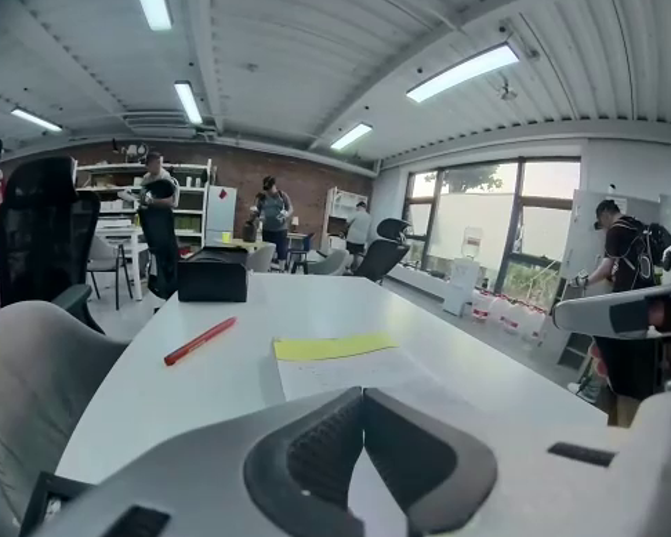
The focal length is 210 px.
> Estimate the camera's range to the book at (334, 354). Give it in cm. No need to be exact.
26 cm
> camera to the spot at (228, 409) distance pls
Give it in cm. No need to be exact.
16 cm
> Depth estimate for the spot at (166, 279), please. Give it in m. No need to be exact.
1.32 m
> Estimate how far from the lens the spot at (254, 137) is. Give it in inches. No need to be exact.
151 in
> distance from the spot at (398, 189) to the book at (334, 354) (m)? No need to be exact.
4.72 m
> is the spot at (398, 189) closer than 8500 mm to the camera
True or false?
true
